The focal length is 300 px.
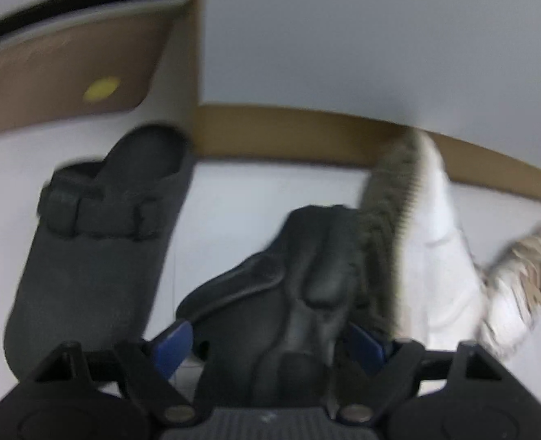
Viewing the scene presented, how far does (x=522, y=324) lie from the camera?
24.3 centimetres

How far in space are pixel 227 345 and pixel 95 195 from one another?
0.139 metres

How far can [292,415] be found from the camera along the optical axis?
5.6cm

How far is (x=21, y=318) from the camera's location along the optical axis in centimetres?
15.9

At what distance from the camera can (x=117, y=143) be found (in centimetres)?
28.3

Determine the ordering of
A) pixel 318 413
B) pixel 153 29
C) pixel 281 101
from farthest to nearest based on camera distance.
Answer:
pixel 153 29, pixel 281 101, pixel 318 413

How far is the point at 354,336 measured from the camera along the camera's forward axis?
122 millimetres

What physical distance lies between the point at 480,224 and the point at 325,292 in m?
0.350

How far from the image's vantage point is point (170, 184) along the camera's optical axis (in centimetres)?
25.4

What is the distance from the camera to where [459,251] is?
22.5 cm

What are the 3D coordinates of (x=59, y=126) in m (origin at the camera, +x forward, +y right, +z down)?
(0.340, -0.299, -0.144)

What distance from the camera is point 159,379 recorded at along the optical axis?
0.228 ft

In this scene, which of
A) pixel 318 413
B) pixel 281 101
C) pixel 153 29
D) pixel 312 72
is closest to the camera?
pixel 318 413

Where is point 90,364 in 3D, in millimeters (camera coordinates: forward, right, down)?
(77, -59, 45)

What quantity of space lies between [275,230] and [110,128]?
258 mm

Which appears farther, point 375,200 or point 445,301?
point 375,200

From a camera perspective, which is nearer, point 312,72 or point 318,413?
point 318,413

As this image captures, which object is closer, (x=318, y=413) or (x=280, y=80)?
(x=318, y=413)

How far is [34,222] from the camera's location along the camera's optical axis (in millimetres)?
265

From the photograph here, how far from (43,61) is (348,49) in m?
0.600

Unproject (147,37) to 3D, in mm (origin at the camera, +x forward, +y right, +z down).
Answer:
(484, -240, -369)

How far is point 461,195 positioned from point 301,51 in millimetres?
336
